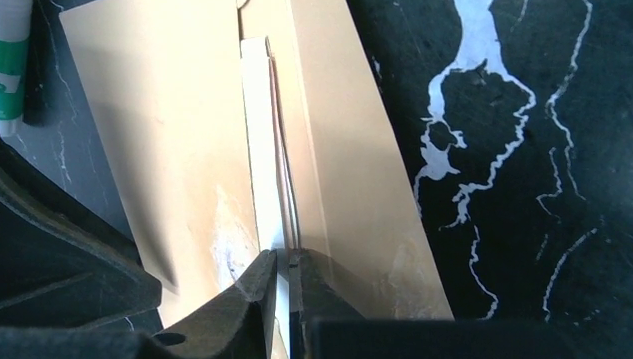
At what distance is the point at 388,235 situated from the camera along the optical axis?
12.9 cm

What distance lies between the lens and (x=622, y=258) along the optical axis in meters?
0.098

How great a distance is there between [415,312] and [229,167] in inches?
3.11

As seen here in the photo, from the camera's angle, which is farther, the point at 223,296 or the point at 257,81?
the point at 257,81

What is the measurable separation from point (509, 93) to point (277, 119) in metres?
0.066

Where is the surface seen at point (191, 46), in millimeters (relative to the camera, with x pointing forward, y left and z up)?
(144, 41, 44)

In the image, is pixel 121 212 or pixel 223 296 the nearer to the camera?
pixel 223 296

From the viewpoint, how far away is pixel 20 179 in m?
0.164

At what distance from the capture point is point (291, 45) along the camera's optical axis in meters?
0.125

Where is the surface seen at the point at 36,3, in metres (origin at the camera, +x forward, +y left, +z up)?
(0.184, 0.119, 0.075)

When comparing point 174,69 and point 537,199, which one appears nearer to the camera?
point 537,199

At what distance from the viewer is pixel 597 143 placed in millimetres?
94

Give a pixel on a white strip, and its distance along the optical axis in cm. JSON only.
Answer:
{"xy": [256, 112], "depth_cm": 13.8}

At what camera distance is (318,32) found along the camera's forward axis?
119 millimetres

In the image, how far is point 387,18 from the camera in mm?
109

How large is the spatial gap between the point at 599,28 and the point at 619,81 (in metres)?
0.011

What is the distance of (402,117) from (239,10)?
2.29 inches

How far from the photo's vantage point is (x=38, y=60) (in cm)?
19.9
